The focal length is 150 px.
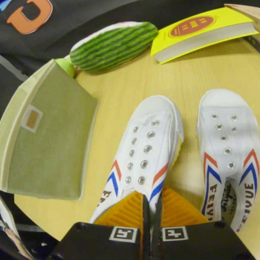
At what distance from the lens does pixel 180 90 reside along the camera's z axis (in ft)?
0.90

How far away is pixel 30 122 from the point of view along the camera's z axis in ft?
0.67

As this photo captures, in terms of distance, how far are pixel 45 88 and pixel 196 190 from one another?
320mm

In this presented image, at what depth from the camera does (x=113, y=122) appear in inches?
12.17

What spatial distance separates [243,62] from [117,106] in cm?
32.7

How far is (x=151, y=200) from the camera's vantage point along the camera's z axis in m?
0.12

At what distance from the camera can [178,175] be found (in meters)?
0.20

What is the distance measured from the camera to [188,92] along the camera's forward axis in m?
0.26

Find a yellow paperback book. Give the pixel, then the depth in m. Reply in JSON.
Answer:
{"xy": [202, 32], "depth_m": 0.218}

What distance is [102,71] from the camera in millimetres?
466

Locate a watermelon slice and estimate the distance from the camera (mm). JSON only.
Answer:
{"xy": [113, 45], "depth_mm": 331}

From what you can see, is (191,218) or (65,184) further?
(65,184)

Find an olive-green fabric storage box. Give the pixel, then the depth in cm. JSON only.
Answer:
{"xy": [48, 145], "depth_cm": 23.5}

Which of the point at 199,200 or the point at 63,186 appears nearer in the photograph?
the point at 199,200

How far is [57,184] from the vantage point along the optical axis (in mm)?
236

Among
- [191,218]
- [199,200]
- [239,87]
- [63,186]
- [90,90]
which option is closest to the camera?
[191,218]

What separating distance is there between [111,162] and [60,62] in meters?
0.47

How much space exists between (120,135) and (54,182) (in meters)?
0.17

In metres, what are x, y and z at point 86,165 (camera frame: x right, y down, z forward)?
(-0.097, 0.087, 0.302)

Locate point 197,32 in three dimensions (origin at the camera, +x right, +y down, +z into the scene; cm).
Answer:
(13.8, -25.0, 22.6)
